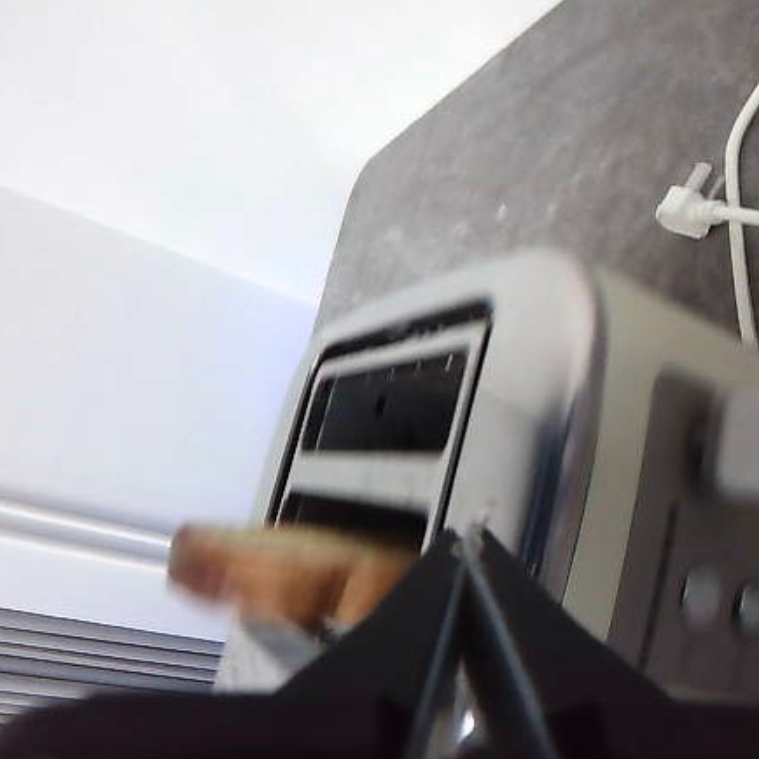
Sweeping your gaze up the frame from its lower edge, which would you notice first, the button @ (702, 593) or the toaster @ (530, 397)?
The button
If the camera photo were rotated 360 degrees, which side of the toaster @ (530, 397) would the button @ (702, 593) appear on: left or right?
Right
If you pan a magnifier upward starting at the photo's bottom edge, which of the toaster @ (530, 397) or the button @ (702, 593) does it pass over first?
The button
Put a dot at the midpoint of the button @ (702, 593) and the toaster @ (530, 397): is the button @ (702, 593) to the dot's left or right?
Right
